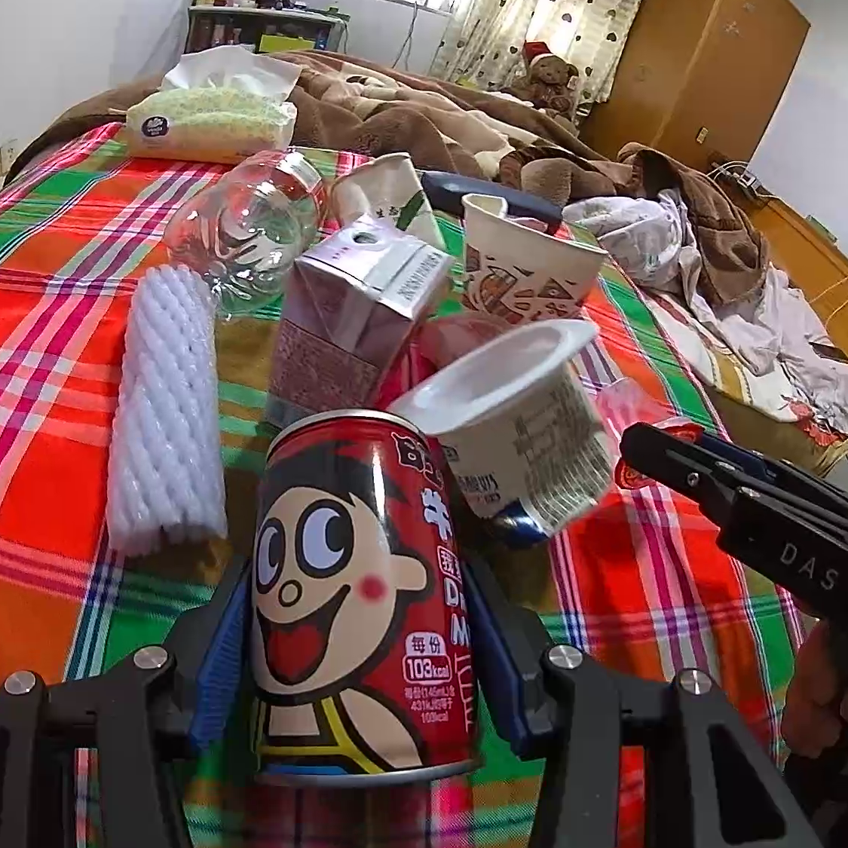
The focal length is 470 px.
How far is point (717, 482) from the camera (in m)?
0.118
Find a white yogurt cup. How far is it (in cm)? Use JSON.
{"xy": [517, 431], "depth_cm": 13.1}
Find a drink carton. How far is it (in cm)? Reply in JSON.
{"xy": [351, 310], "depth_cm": 12.1}
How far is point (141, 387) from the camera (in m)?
0.129
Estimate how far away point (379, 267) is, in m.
0.125
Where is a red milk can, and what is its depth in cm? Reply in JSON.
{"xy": [359, 597], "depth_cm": 8.8}
